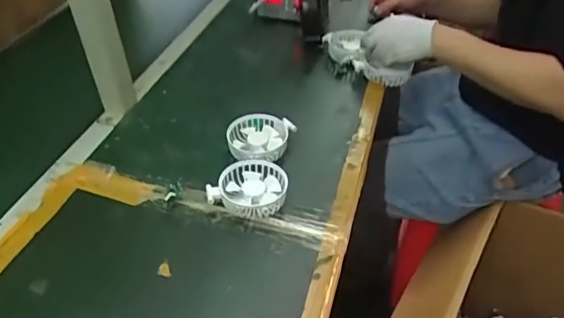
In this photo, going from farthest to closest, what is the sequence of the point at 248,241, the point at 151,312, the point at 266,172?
the point at 266,172, the point at 248,241, the point at 151,312

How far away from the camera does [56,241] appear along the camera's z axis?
587mm

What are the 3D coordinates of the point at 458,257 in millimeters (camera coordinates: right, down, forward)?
(356, 199, 952)

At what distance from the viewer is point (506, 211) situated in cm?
90.7

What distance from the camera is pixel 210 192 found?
60.5cm

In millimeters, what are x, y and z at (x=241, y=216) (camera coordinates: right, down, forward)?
(-51, 73, 601)

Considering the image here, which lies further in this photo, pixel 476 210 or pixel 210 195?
pixel 476 210

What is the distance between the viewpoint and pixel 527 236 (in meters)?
0.938

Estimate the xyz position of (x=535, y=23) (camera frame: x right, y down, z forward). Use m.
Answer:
(0.393, -0.210, 0.734)

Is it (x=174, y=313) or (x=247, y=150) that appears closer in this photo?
(x=174, y=313)

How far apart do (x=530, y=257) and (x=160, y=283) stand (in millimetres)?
775

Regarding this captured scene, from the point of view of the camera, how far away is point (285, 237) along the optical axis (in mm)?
579

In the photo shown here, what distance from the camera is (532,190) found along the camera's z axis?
2.937 feet

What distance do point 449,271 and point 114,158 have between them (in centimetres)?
67.4

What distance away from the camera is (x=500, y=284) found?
1001 mm

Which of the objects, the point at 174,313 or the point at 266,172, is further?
the point at 266,172

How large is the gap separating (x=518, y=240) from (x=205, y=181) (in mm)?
666

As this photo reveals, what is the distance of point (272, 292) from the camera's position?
53.0cm

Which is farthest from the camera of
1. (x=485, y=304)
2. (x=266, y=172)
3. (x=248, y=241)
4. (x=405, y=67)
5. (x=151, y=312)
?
(x=485, y=304)

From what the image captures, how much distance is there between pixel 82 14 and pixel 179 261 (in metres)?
0.374

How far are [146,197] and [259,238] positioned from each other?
0.165m

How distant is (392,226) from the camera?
107.0cm

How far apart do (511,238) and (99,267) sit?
77.5 cm
